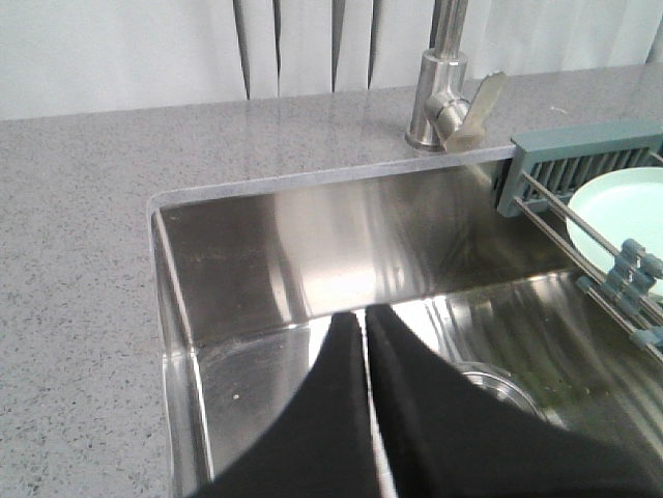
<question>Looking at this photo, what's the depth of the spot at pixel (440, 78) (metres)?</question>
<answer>The spot at pixel (440, 78) appears at a camera distance of 0.469 m.</answer>
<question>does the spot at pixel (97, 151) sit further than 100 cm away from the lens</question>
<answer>nope</answer>
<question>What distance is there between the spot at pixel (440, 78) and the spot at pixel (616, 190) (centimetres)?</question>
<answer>Going straight from the spot at pixel (440, 78) to the spot at pixel (616, 190) covers 24.1 cm.</answer>
